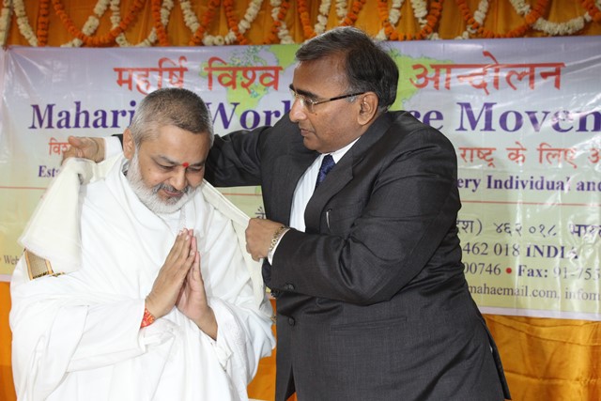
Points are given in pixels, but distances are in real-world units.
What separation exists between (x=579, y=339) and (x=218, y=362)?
274 centimetres

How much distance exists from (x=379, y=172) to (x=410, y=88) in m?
2.24

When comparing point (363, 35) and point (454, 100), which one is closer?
point (363, 35)

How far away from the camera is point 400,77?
4207 millimetres

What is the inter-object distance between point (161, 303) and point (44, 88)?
3.19 metres

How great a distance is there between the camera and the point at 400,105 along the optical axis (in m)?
4.22

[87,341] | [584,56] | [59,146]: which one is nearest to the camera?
[87,341]

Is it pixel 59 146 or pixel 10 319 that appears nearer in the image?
pixel 10 319

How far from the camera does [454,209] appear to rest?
2107 millimetres

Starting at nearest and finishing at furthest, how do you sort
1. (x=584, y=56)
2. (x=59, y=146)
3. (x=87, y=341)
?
(x=87, y=341)
(x=584, y=56)
(x=59, y=146)

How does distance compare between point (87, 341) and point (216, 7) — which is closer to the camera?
point (87, 341)

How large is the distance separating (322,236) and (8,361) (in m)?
3.74

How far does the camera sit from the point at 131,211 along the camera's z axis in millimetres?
2244

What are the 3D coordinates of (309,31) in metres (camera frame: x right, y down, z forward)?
(0.06, -1.10, 4.38)

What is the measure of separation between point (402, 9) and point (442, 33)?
0.98 feet

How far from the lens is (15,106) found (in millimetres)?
4762

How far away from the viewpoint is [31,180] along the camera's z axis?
474 centimetres

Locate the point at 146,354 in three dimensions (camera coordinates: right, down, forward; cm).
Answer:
(-49, 50, 215)

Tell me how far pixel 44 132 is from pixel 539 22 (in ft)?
11.1

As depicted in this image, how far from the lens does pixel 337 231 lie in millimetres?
2125

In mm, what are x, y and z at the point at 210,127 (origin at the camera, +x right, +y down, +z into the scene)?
(-308, -252, 2303)

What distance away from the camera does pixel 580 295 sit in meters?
3.99

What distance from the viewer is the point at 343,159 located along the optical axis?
2.22 m
